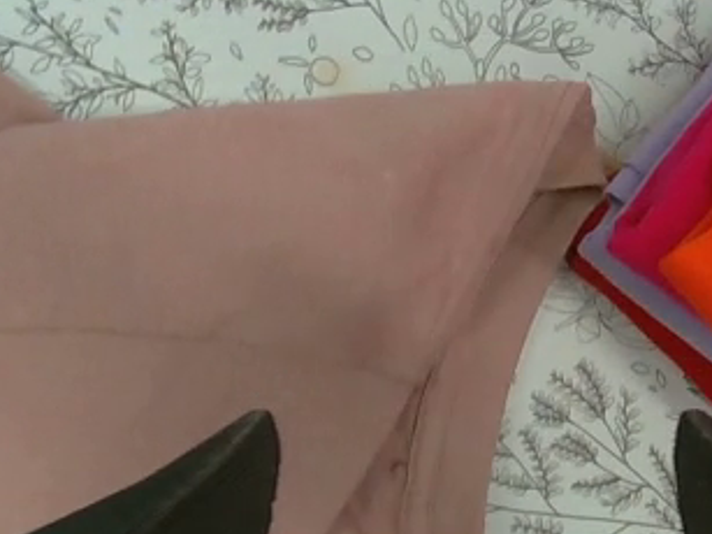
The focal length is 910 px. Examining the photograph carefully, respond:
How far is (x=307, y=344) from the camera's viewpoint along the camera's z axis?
0.934ft

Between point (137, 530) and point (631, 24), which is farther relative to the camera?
point (631, 24)

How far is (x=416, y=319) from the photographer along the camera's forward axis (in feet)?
0.945

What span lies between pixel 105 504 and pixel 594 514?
0.774 feet

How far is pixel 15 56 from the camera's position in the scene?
0.955 ft

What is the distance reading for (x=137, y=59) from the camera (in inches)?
11.57

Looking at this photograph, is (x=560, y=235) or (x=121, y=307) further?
(x=560, y=235)

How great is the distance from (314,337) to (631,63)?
14.3cm

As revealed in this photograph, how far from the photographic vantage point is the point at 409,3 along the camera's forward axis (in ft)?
0.988

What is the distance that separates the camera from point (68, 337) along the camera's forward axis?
0.277 m

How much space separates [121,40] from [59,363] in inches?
3.92

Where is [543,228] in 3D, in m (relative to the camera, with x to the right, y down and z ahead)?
(0.063, -0.013, 0.302)

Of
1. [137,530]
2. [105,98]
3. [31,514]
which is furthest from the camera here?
[105,98]

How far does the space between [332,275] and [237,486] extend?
161mm

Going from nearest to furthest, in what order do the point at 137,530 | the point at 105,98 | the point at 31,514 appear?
the point at 137,530
the point at 31,514
the point at 105,98

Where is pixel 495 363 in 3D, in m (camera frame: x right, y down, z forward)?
(0.046, 0.032, 0.299)

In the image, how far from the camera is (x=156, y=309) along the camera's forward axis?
0.919 ft

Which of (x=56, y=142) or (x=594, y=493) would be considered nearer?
(x=56, y=142)

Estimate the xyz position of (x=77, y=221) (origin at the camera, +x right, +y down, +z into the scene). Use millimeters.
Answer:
(-80, -13, 278)

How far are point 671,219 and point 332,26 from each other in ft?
0.422

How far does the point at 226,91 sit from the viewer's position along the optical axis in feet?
0.971

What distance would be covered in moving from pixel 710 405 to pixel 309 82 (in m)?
0.176

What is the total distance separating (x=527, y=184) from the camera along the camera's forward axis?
0.937ft
